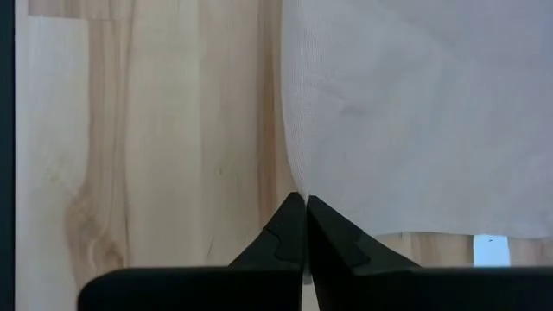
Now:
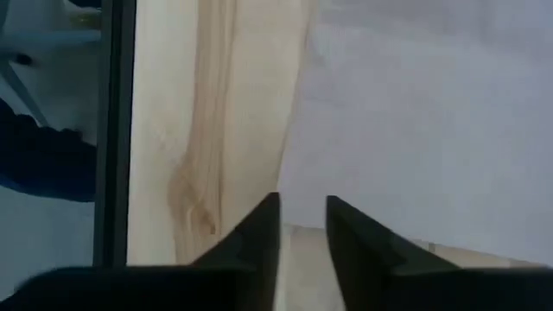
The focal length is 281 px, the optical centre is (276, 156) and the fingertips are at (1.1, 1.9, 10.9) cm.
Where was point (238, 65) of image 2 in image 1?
[137, 87]
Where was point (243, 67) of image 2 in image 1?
[143, 89]
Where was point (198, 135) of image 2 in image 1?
[96, 162]
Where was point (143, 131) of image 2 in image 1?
[29, 162]
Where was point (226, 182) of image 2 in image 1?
[133, 208]
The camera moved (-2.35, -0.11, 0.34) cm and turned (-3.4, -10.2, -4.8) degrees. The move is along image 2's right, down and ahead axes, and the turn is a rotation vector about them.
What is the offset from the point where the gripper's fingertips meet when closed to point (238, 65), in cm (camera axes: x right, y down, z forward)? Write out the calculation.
In image 1: (137, 87)
Lens distortion: small
With the camera's turn undone = (137, 87) rotated by (3.4, 10.2, 4.8) degrees = (199, 65)
Disparity in x = 199 - 238 = -39 px
Pixels from centre = 199 - 276 = -77 px
Depth = (focal length * move right - pixels from centre * move ahead) / disparity = (281 * (-2.35) - (-77) * 0.34) / (-39) = (-660.35 - (-26.18)) / (-39) = -634.17 / (-39) = 16.3 cm
Right of the camera = (x - centre x) * depth / focal length = (238 - 276) * 16.3 / 281 = -2.2 cm
Down from the camera = (y - centre y) * depth / focal length = (65 - 156) * 16.3 / 281 = -5.3 cm
From the fingertips = (right, down, depth) - fingertips = (-2.2, -5.3, 16.3) - (1.1, 1.9, 10.9) = (-3.3, -7.2, 5.4) cm
Would the fingertips close on that exact spot? no
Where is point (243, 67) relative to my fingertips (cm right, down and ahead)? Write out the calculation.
In image 1: (143, 89)
Lens distortion: small
With the camera's turn undone = (143, 89) rotated by (3.4, 10.2, 4.8) degrees = (205, 67)
Disparity in x = 205 - 243 = -38 px
Pixels from centre = 205 - 276 = -71 px
Depth = (focal length * move right - pixels from centre * move ahead) / disparity = (281 * (-2.35) - (-71) * 0.34) / (-38) = (-660.35 - (-24.14)) / (-38) = -636.21 / (-38) = 16.7 cm
Right of the camera = (x - centre x) * depth / focal length = (243 - 276) * 16.7 / 281 = -2.0 cm
Down from the camera = (y - centre y) * depth / focal length = (67 - 156) * 16.7 / 281 = -5.3 cm
From the fingertips = (right, down, depth) - fingertips = (-2.0, -5.3, 16.7) - (1.1, 1.9, 10.9) = (-3.1, -7.2, 5.8) cm
Would the fingertips close on that exact spot? no
